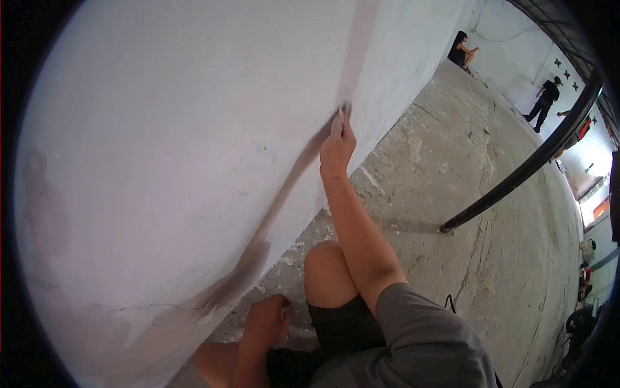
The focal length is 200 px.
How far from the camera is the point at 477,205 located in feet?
2.255

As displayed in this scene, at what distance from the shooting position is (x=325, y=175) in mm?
382

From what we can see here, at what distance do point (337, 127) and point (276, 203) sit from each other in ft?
0.662

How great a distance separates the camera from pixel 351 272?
0.372 metres

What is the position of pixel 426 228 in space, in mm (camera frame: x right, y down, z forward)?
(555, 164, 933)

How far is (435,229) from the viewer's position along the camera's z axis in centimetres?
92.6

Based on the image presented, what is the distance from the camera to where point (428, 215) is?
96.8 cm

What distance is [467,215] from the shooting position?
69.8 cm

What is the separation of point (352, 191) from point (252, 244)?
257 millimetres

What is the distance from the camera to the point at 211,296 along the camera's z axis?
0.386m

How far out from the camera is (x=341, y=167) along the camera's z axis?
1.210 ft

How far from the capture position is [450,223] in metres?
0.850

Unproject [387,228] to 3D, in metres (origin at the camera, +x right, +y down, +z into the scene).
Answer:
(0.323, 0.152, 0.911)

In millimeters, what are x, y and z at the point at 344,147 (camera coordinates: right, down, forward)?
(46, -93, 368)

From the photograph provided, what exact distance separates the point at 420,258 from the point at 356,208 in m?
0.693
